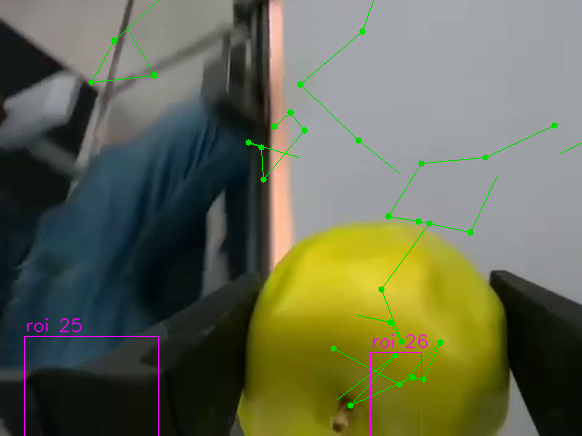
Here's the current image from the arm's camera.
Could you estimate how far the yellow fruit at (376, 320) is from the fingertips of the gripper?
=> About 31 mm
